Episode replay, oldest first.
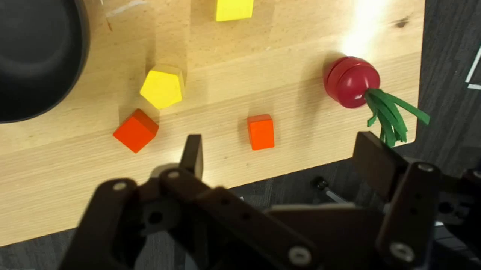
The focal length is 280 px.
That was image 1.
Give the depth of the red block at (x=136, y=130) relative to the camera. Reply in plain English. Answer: It's 32.2 cm away.
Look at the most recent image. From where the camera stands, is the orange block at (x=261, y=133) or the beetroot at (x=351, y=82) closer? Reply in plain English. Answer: the beetroot
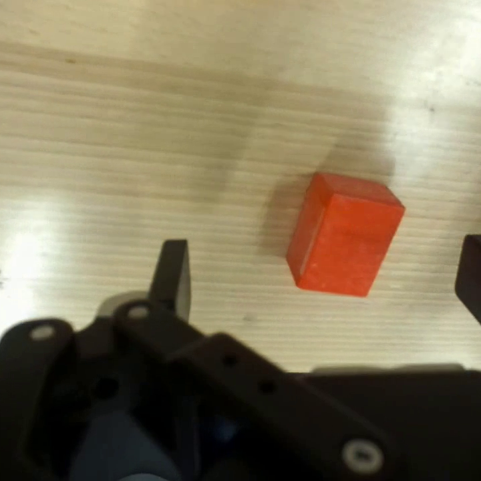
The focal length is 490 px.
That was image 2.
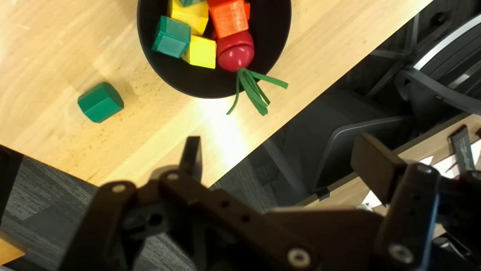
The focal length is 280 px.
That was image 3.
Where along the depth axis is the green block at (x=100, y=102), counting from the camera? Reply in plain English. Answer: Estimated at 33.5 cm.
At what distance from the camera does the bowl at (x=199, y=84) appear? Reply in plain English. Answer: I'd estimate 34.6 cm.
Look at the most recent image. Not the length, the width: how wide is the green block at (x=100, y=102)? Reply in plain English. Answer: About 4.8 cm.
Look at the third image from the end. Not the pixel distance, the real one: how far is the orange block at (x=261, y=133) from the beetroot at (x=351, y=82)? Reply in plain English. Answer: approx 11.6 cm
